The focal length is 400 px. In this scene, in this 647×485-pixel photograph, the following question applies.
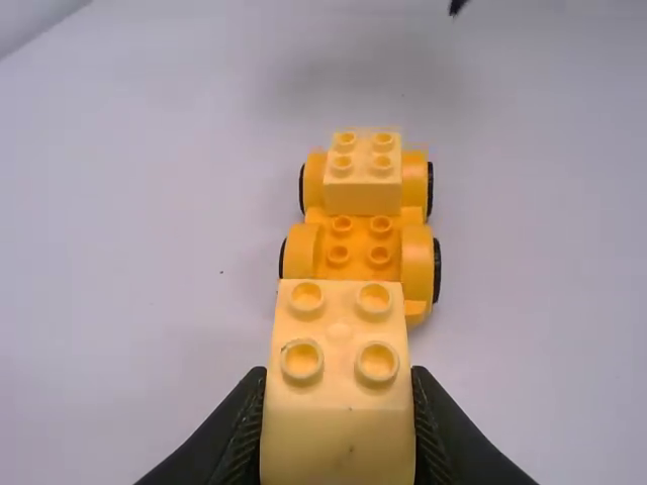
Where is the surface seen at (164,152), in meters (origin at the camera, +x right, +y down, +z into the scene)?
(-0.109, -0.061, 0.254)

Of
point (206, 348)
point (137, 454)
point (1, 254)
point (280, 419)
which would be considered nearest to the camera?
point (280, 419)

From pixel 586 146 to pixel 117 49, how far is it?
0.401 m

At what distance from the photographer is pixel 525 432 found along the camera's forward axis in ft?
0.426

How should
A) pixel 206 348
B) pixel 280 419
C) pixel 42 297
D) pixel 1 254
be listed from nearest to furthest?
pixel 280 419
pixel 206 348
pixel 42 297
pixel 1 254

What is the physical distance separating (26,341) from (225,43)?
0.294 meters

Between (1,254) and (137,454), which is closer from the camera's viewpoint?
(137,454)

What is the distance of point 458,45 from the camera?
1.026 feet

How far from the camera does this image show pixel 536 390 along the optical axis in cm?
13.8

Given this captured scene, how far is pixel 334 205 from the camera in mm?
166

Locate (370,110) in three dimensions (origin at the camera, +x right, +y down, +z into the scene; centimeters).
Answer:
(2.6, -9.1, 26.3)

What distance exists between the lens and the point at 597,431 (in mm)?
128

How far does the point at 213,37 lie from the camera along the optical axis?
36.7 cm

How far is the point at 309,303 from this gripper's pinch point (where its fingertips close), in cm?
2.1

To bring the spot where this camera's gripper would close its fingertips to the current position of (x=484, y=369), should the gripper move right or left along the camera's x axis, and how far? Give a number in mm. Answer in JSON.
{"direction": "right", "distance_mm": 56}

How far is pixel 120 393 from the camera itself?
0.151 m

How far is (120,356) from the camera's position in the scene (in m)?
0.161

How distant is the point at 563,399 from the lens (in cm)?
13.6

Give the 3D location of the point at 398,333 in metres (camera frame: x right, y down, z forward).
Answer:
(0.016, 0.021, 0.093)

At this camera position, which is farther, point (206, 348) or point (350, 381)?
point (206, 348)

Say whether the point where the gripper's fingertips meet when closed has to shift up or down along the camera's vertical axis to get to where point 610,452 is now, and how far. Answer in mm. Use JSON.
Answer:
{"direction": "down", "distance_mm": 31}

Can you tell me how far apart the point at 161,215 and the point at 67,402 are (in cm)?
10.0

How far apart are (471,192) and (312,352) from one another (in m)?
0.150

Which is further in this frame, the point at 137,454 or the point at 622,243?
the point at 622,243

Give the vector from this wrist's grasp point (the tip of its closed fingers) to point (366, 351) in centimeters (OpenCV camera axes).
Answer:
(0.7, -1.1, -0.7)

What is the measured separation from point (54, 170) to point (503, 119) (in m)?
0.288

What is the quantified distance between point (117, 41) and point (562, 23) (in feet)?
1.331
